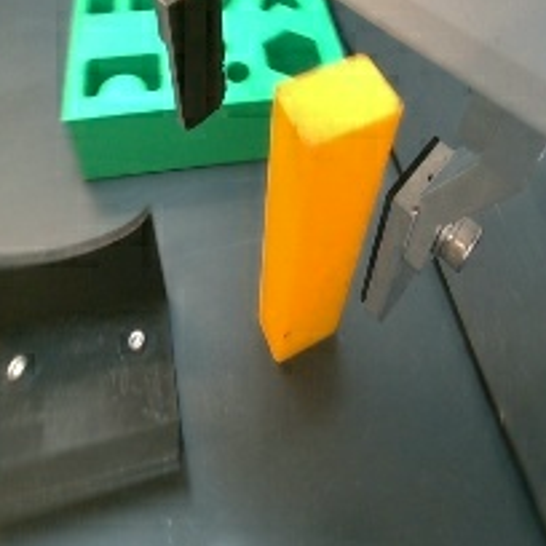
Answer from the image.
**Question:** How far is the spot at (6, 30) from me, looking through this camera?
**Answer:** That's 42.5 cm.

**Question:** Can you tell how far the spot at (242, 424) is from the camera?
**Answer:** I'd say 26.9 cm.

**Question:** Roughly how much farther back than the spot at (212, 515) is the spot at (1, 57)?
**Answer:** The gap is 16.2 cm.

**Question:** What distance is the spot at (255, 268) from the camera at?
**Answer:** I'd say 32.0 cm.

**Question:** Is the spot at (287, 169) nearer to the point the photo was taken from than the spot at (25, 108)?
**Answer:** Yes.

